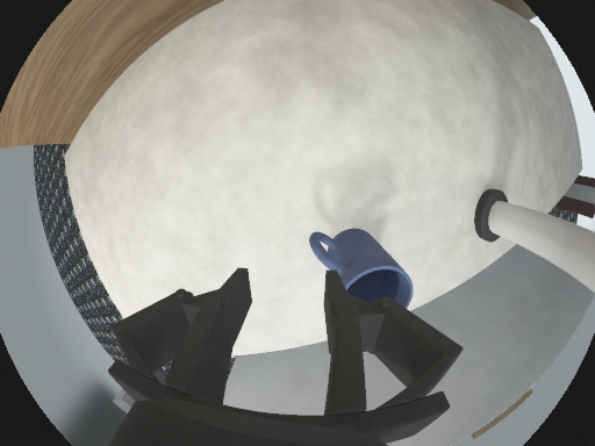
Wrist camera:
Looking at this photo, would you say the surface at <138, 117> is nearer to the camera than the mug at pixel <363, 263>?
No.
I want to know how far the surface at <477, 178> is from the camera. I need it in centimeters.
21.4 centimeters.
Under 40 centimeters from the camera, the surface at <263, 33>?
Yes.
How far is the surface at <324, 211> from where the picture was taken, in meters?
0.243 meters.
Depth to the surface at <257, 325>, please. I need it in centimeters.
29.5 centimeters.
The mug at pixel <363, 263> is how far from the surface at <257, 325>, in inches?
9.1 inches.
